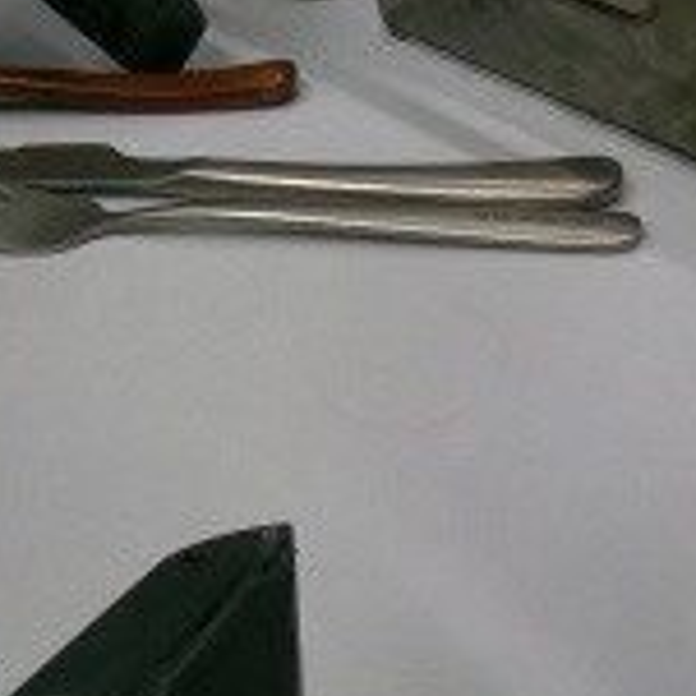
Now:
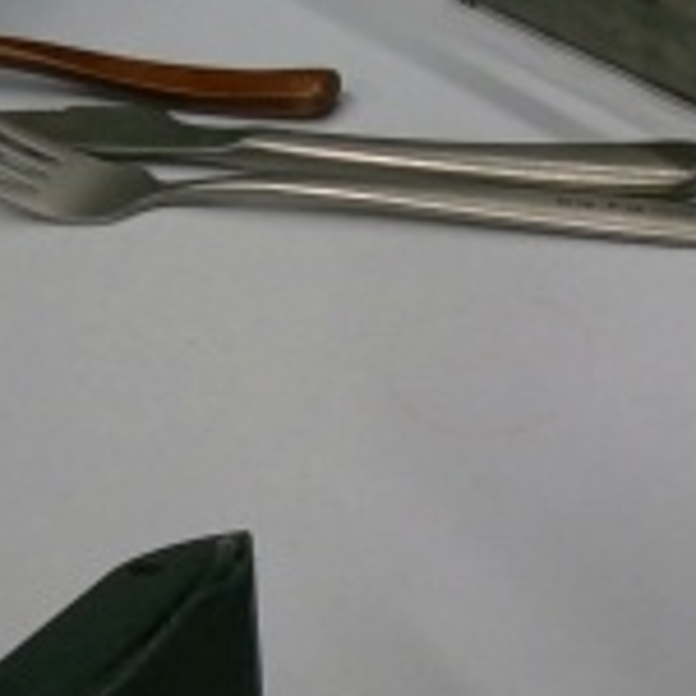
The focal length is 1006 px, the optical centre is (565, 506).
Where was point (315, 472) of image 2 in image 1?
[249, 471]
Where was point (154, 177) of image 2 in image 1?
[102, 207]
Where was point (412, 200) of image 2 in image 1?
[342, 220]
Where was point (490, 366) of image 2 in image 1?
[413, 369]
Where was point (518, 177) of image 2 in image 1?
[441, 195]
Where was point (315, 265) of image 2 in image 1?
[252, 283]
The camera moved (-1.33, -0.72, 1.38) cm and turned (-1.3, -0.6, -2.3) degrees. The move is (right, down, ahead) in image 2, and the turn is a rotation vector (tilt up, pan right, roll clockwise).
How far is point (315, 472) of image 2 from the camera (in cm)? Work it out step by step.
In image 1: (249, 471)
Lens distortion: small
Corrected for the turn = (249, 471) rotated by (1.3, 0.6, 2.3) degrees = (262, 436)
Parallax in x = 262 - 315 = -53 px
Pixels from centre = 262 - 565 = -303 px
Depth = (focal length * move right - pixels from centre * move ahead) / parallax = (1006 * (-1.33) - (-303) * 1.38) / (-53) = (-1337.98 - (-418.14)) / (-53) = -919.84 / (-53) = 17.4 cm
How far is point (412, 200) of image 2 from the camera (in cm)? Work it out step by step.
In image 1: (342, 220)
Lens distortion: small
Corrected for the turn = (342, 220) rotated by (1.3, 0.6, 2.3) degrees = (364, 187)
Parallax in x = 364 - 412 = -48 px
Pixels from centre = 364 - 565 = -201 px
Depth = (focal length * move right - pixels from centre * move ahead) / parallax = (1006 * (-1.33) - (-201) * 1.38) / (-48) = (-1337.98 - (-277.38)) / (-48) = -1060.6 / (-48) = 22.1 cm
